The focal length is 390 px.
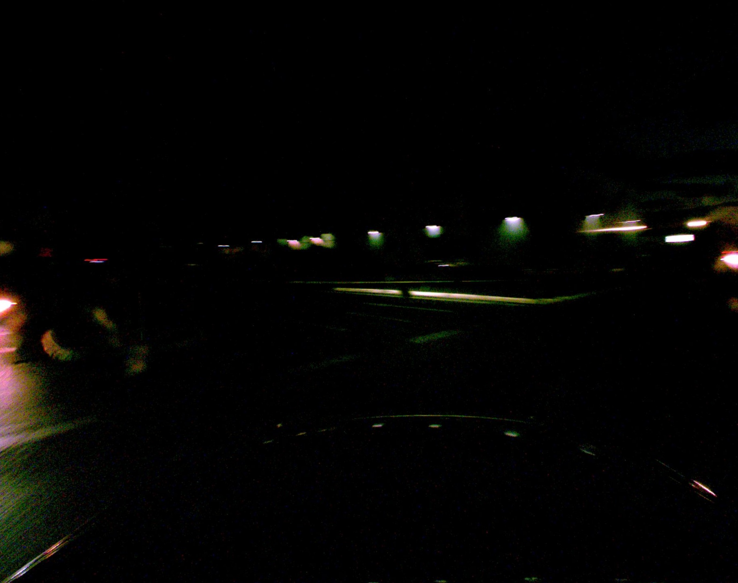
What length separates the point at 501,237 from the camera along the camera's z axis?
1735 inches

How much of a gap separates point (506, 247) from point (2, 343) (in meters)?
41.8

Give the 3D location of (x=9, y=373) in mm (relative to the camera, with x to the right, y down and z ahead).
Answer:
(-6210, 1386, 7928)

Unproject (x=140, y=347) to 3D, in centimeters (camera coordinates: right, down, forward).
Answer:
(-450, 108, 881)

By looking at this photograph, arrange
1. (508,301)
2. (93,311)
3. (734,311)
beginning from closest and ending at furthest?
(734,311)
(508,301)
(93,311)

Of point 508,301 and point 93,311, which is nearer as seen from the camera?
point 508,301

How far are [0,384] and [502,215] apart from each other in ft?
143

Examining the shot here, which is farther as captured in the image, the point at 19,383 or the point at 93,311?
the point at 93,311

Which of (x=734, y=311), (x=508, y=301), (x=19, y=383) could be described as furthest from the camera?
(x=508, y=301)

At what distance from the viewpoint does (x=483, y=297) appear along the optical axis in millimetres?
14345

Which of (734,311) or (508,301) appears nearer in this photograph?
(734,311)

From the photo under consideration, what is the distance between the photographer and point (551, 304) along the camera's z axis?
11892 millimetres

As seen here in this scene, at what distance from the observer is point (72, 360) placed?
866cm

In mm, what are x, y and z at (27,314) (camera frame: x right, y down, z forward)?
(-14841, 893, 19635)

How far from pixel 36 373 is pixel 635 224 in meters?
69.9

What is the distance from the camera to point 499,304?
1271 centimetres

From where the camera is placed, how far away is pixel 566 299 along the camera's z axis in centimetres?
1305

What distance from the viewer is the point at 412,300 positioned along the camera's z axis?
596 inches

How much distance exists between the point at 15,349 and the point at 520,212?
4196 centimetres

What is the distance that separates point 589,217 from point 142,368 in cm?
4506

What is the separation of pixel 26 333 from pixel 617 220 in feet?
192

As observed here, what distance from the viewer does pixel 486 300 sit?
45.6ft

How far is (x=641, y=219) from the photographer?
5973 cm
